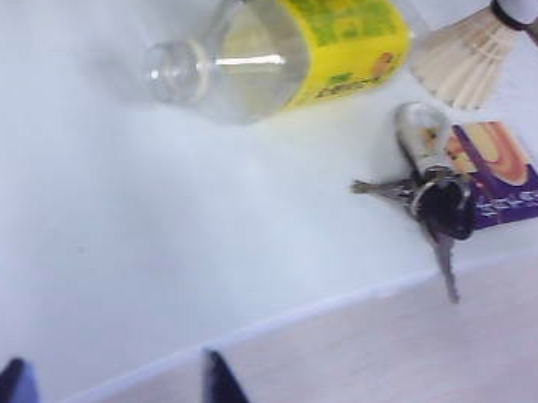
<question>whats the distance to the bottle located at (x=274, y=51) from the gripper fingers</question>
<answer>24.8 cm</answer>
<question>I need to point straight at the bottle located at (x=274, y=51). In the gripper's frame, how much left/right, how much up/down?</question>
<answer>right by 5.0 cm, down by 5.9 cm</answer>
